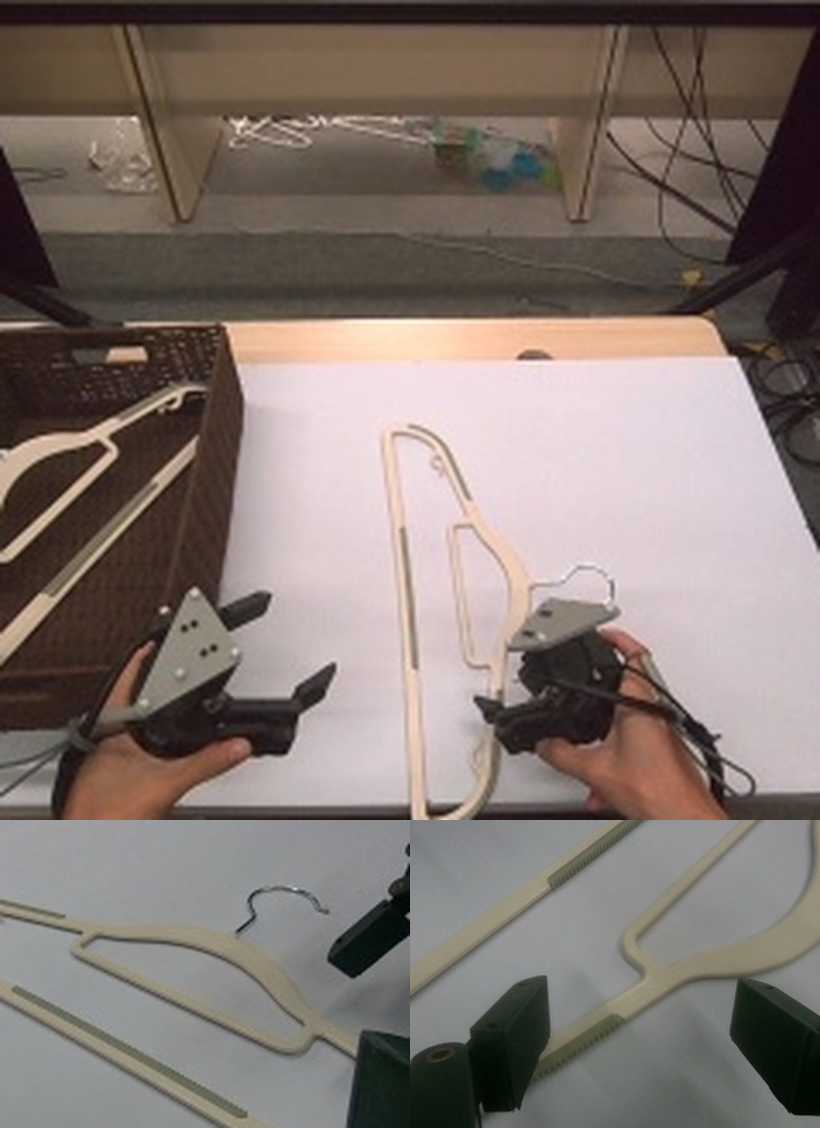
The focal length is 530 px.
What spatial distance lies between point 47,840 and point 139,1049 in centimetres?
25.6

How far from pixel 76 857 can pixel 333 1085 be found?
0.908 feet

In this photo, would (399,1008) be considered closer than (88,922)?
Yes

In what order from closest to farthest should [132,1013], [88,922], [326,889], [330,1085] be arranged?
[330,1085]
[132,1013]
[88,922]
[326,889]

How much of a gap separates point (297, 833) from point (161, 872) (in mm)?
132

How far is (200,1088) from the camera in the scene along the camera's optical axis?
0.820 feet

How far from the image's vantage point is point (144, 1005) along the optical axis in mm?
295

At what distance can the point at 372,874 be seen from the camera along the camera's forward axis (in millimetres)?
427

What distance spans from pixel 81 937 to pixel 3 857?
0.456 ft

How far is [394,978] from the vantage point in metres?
0.329

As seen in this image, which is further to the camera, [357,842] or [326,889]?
[357,842]

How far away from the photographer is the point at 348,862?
1.449 feet

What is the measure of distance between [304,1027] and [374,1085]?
0.635ft

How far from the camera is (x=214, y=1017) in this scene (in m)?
0.289

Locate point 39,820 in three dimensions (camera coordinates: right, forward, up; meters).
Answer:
(-0.151, 0.476, 0.140)

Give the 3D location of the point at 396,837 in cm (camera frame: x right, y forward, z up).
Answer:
(15.3, 47.7, 11.0)

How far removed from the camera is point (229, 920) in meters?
0.368

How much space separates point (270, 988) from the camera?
0.312 meters

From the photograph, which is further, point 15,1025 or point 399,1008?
point 399,1008

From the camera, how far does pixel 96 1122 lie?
23.0 cm

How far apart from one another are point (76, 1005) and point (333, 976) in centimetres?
15.1

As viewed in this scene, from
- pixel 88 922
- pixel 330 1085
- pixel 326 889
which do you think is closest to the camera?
pixel 330 1085

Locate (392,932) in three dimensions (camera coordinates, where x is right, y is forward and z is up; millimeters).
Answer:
(93, 292, 20)
